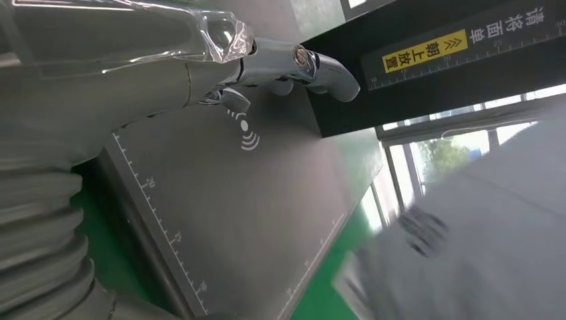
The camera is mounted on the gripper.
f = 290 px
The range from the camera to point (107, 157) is 8.1 inches.
